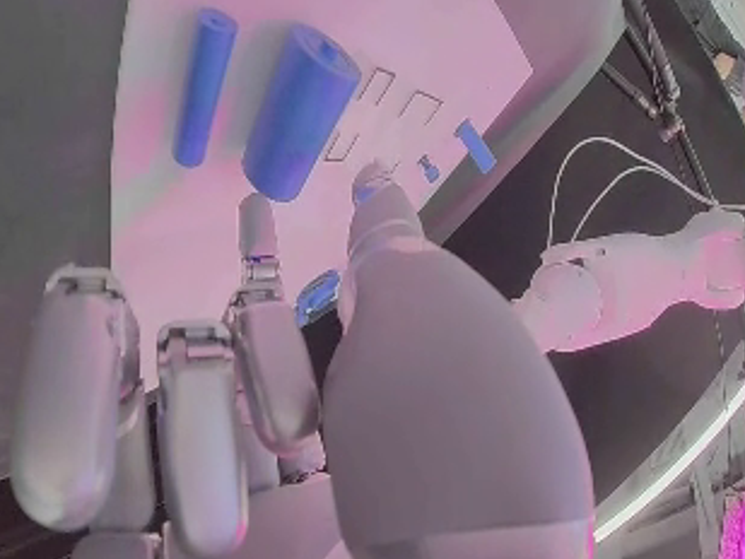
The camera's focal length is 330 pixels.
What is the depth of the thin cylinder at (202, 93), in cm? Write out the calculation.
Real size ≈ 4.9 cm
Edges: (188, 167), (219, 14)
Size in the image = sqrt((219 - 188)^2 + (167 - 14)^2) = 156 px
Depth = focal length * real size / size in the image = 330 * 4.9 / 156 = 10.4 cm
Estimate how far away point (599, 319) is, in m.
0.32
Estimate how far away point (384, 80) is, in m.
0.16
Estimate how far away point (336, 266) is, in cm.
38.9
